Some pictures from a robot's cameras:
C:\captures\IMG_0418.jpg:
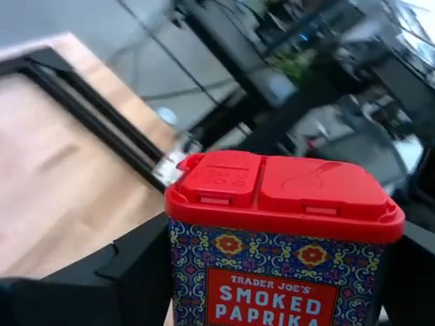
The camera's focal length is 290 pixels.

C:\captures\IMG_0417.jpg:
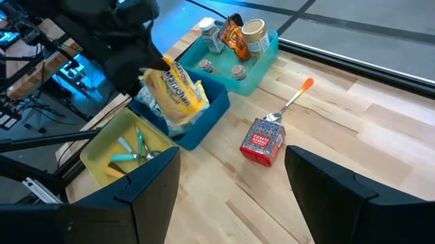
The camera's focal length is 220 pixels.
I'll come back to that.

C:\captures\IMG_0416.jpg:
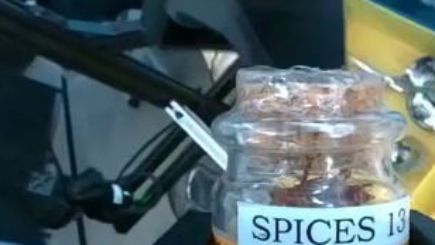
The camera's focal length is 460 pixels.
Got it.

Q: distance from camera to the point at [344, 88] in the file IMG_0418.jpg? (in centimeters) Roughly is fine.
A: 44 cm
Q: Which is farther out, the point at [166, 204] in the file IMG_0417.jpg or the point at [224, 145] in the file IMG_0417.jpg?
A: the point at [224, 145] in the file IMG_0417.jpg
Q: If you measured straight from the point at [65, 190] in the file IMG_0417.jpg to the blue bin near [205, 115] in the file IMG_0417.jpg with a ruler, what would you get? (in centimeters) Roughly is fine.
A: 50 cm
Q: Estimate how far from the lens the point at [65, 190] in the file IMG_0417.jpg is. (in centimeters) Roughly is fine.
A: 65 cm
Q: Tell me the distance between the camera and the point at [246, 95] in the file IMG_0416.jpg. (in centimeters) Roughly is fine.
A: 9 cm
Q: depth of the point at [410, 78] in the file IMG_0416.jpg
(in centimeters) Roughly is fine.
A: 46 cm
